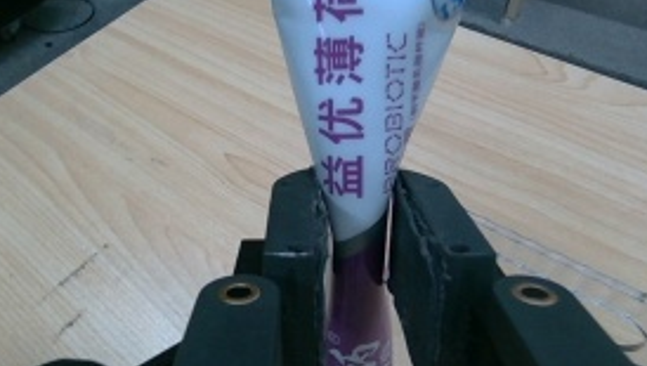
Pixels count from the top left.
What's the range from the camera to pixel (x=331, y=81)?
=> 77 mm
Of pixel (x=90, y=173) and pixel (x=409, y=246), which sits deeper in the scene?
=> pixel (x=90, y=173)
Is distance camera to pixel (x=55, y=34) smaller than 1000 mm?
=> no
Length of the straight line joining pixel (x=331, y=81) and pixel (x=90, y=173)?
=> 246 mm
